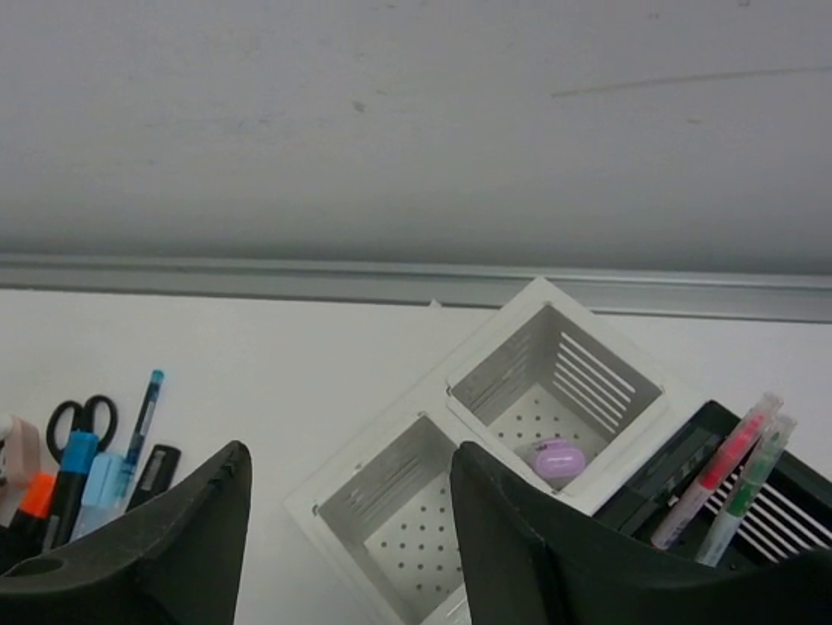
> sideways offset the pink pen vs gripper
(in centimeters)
17.0 centimeters right
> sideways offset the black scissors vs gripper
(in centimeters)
23.2 centimeters left
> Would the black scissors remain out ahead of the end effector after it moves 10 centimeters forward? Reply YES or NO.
YES
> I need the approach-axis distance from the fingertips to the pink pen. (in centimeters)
6.3 centimeters
